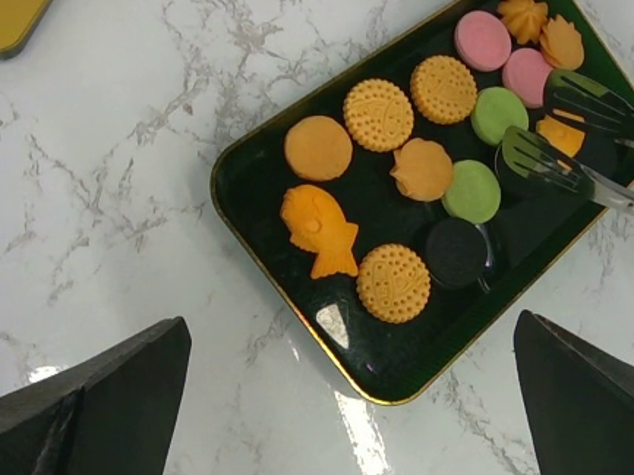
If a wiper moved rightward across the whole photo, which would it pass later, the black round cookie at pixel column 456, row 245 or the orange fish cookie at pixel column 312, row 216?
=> the black round cookie
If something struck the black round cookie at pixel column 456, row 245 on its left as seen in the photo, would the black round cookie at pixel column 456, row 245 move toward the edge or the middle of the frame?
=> the edge
